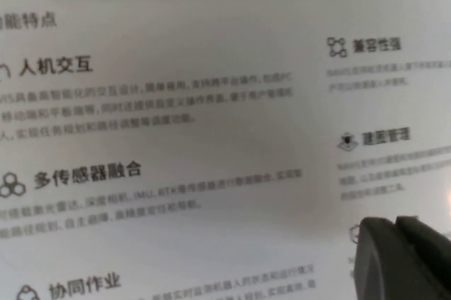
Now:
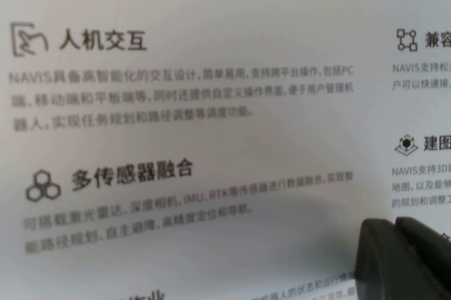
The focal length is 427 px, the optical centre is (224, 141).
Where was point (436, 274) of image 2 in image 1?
on the gripper
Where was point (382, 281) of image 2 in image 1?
on the gripper
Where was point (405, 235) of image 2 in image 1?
on the gripper
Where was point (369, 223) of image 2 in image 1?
on the gripper
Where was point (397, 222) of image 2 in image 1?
on the gripper
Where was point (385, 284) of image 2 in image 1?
on the gripper
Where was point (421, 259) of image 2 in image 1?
on the gripper
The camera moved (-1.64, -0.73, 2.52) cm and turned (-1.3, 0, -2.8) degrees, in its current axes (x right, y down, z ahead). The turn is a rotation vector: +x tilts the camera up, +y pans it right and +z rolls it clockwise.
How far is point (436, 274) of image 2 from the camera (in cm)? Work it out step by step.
In image 1: it moves with the camera, so can't triangulate
Depth by eye ≈ 8.7 cm
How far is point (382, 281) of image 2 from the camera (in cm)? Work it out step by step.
In image 1: it moves with the camera, so can't triangulate
Depth by eye ≈ 8.3 cm
